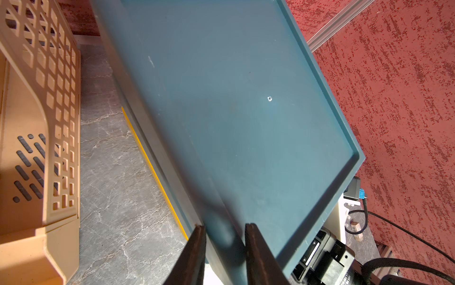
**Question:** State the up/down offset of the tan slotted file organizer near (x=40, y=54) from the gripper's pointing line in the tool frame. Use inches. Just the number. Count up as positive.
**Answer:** 3.5

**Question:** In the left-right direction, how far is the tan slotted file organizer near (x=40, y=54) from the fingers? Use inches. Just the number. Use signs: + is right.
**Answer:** -7.6

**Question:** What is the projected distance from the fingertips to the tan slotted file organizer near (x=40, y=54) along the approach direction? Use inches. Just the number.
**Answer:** 4.9

